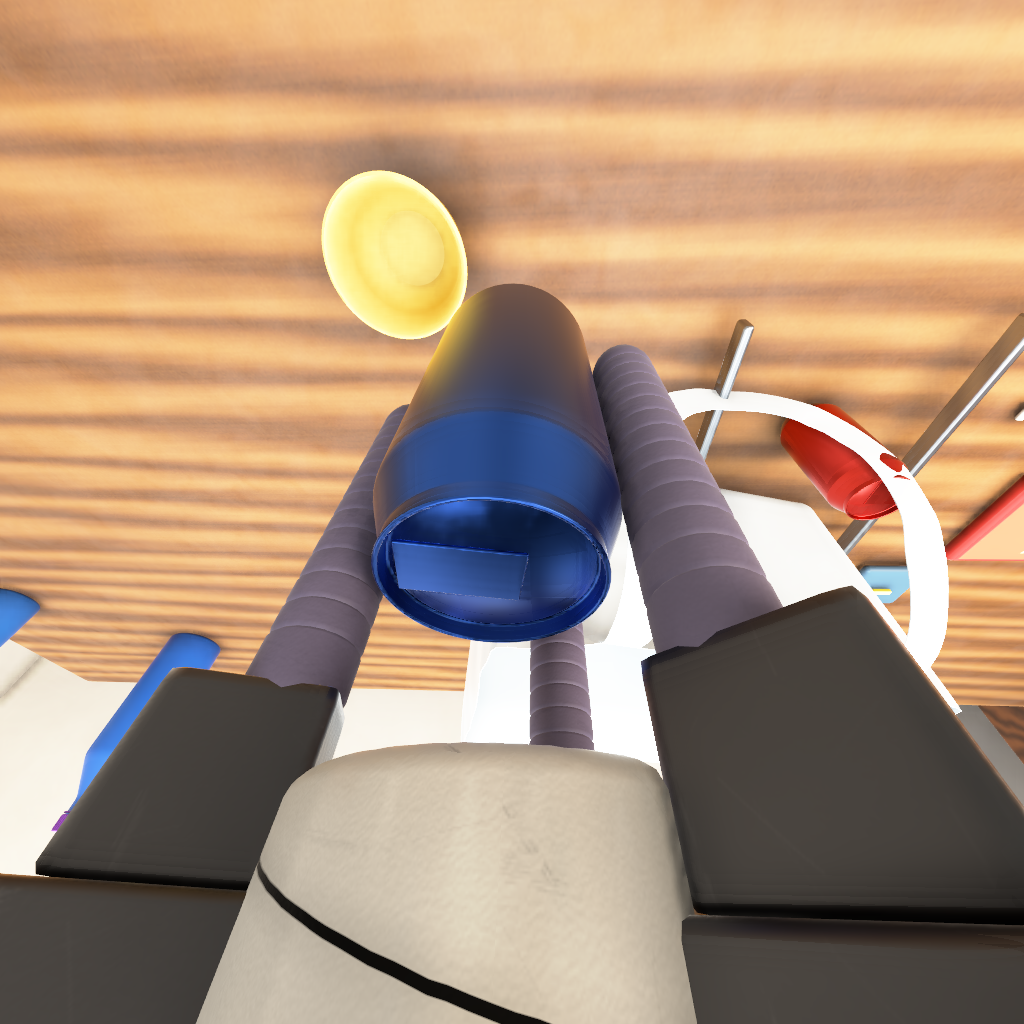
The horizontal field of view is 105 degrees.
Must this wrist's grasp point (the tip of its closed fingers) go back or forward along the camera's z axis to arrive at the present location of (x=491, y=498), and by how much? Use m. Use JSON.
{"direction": "back", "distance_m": 0.083}

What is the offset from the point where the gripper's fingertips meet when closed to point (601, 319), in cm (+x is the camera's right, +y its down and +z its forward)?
(6.7, -13.0, 17.4)

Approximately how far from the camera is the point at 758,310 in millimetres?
303

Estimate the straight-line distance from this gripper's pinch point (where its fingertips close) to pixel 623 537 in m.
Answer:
0.236

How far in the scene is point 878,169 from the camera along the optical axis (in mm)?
245

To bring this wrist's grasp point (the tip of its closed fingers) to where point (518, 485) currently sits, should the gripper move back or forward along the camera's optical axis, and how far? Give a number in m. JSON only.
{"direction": "back", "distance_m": 0.080}

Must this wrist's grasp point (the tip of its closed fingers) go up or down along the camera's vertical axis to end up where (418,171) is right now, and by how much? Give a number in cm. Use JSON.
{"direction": "up", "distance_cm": 19.8}

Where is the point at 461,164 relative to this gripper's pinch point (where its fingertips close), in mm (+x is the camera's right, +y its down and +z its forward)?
(-38, -200, 113)

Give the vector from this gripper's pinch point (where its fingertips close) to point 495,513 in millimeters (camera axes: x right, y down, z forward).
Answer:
(-8, 25, -76)

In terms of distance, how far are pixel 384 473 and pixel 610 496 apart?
0.135 ft

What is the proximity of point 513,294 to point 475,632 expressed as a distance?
0.313ft

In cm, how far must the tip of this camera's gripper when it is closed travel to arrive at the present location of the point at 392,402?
27.3

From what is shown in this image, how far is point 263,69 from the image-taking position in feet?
0.742

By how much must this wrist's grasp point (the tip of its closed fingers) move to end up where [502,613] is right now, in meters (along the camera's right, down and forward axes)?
(-0.007, 0.047, -0.056)

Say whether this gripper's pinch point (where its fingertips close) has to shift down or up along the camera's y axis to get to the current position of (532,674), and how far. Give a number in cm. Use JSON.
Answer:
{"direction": "down", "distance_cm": 7.2}

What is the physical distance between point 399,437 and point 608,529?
0.042m

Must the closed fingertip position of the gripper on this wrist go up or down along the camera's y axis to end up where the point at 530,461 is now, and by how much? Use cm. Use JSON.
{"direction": "down", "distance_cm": 1.7}

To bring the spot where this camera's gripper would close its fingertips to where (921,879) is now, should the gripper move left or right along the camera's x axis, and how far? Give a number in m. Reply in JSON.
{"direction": "right", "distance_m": 0.022}

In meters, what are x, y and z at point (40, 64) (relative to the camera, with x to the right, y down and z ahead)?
(-0.277, -0.263, 0.228)

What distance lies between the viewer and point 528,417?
65mm
